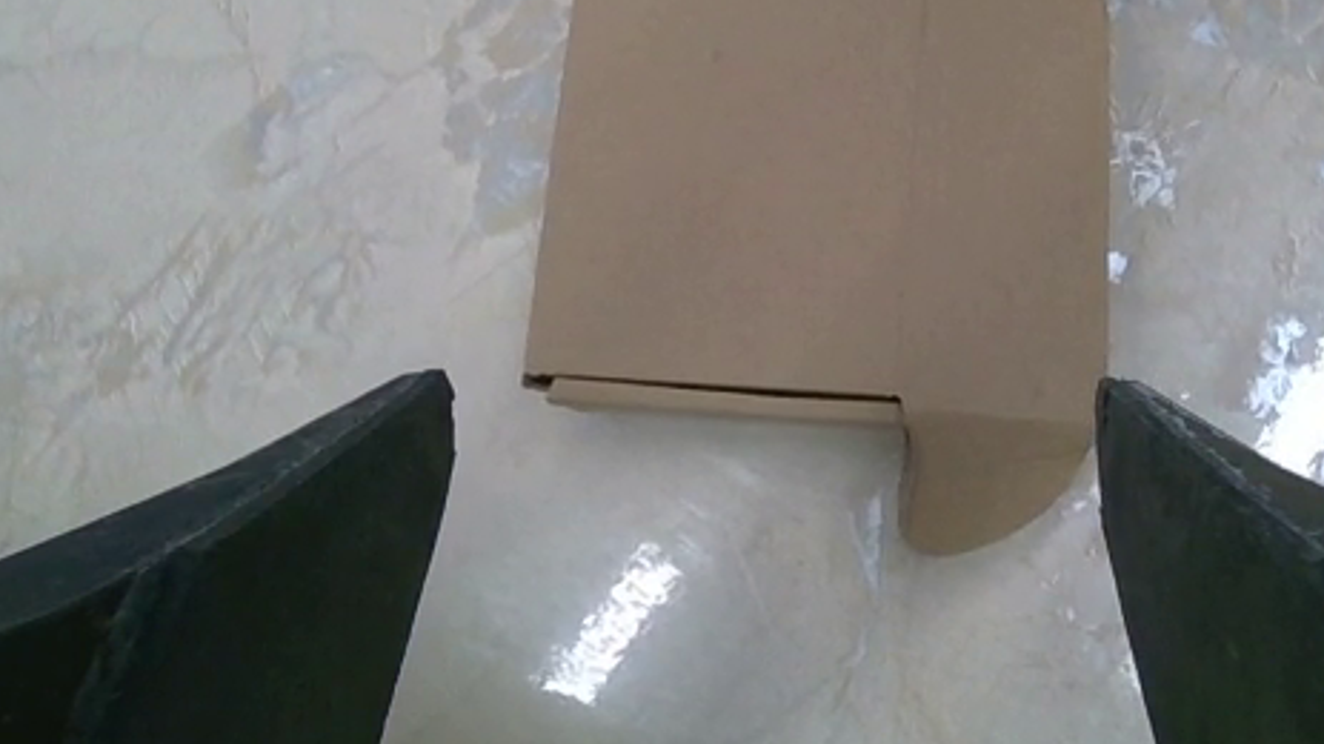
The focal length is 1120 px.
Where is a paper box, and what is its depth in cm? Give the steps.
Position in the image: (827, 204)
Edges: (563, 78), (1107, 154)
Size in the image = √((1107 - 563)² + (154 - 78)²) = 549 px
Actual size ≈ 14.0 cm
Depth = focal length · actual size / size in the image = 1120 · 14.0 / 549 = 28.6 cm
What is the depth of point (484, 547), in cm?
31.4
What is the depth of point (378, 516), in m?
0.122
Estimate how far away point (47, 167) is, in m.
0.357
